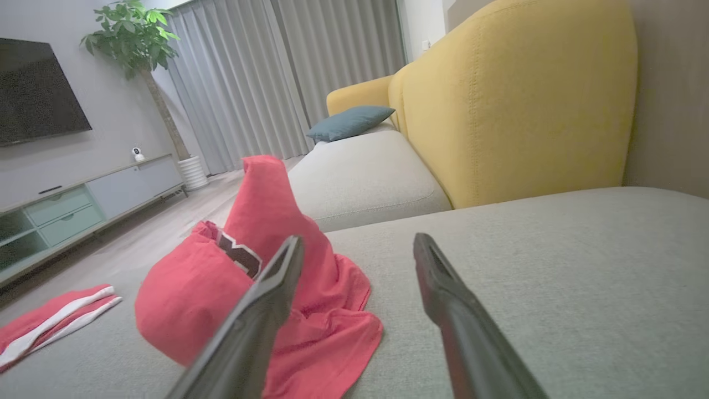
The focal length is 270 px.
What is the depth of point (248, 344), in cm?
6.6
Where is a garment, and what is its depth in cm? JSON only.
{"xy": [195, 284], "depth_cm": 18.8}
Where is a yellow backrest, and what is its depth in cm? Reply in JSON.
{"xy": [513, 101], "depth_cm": 45.6}
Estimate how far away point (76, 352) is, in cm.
31.0
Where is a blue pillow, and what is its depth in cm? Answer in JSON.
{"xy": [348, 123], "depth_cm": 166.9}
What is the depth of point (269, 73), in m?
3.49
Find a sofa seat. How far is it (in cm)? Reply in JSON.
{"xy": [363, 182], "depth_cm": 71.3}
